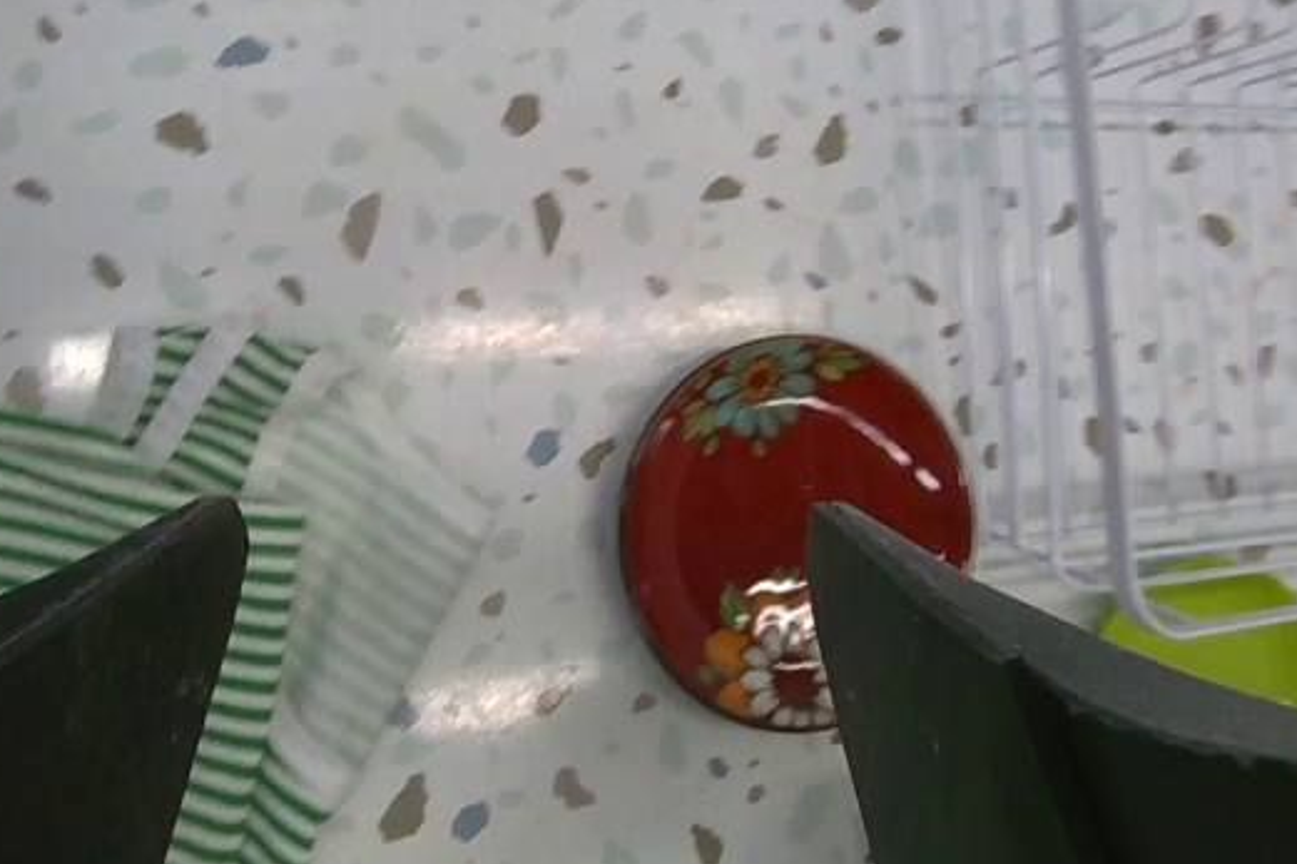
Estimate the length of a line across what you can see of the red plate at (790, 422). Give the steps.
Real size ≈ 15.4 cm
Edges: (667, 663), (902, 376)
Size in pixels = √((902 − 667)² + (663 − 376)²) = 371 px
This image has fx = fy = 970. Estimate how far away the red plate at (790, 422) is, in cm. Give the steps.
Depth = focal length × real size / size in pixels = 970 × 15.4 / 371 = 40.3 cm
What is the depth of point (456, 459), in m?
0.379
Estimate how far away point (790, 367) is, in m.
0.403
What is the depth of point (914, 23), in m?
0.448
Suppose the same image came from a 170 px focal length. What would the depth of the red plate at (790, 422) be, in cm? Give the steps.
Depth = focal length × real size / size in pixels = 170 × 15.4 / 371 = 7.1 cm
